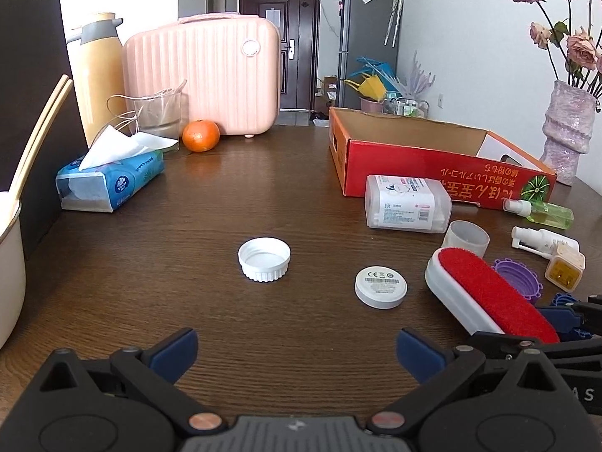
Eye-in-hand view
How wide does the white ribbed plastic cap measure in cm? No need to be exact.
4
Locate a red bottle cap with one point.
not in view
